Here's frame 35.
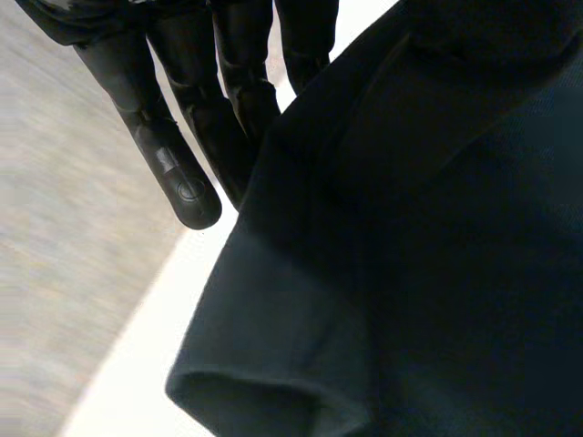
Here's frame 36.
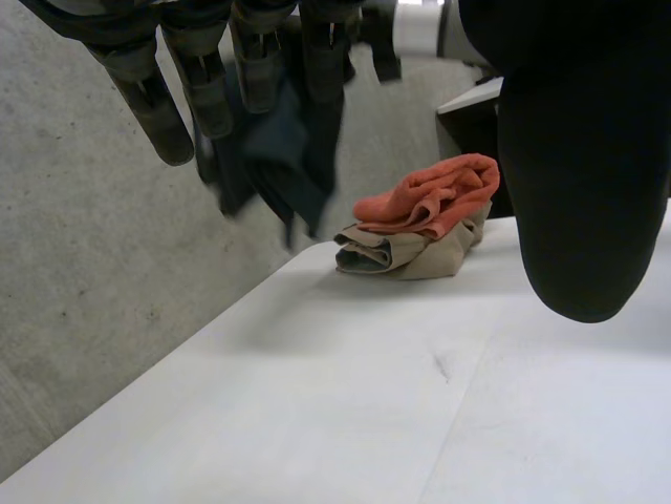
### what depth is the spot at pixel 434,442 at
about 13.8 inches

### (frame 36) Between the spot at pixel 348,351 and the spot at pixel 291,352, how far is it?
about 3.6 inches

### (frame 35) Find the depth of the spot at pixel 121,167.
about 24.7 inches

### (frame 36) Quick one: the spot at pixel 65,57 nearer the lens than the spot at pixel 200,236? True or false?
true

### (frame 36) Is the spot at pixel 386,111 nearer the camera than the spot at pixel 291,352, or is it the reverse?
the spot at pixel 291,352

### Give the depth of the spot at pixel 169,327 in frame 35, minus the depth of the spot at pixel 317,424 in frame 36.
3.5 inches

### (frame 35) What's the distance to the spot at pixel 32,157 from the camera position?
about 22.1 inches

